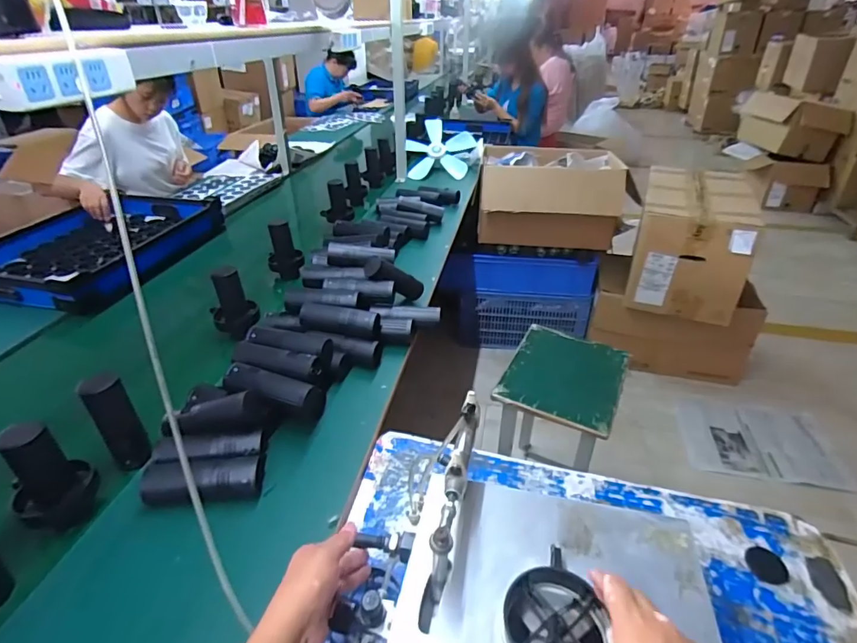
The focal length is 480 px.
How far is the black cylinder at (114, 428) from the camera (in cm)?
74.2
